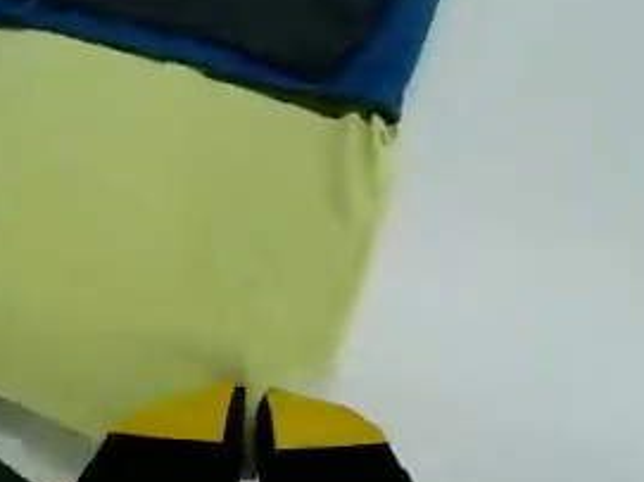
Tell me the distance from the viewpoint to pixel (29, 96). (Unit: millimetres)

approximately 237 millimetres

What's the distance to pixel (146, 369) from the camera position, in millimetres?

approximately 189 millimetres

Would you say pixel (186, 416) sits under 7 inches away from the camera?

yes

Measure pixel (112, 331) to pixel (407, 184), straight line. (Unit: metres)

approximately 0.151 metres

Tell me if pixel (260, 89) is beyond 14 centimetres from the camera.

yes

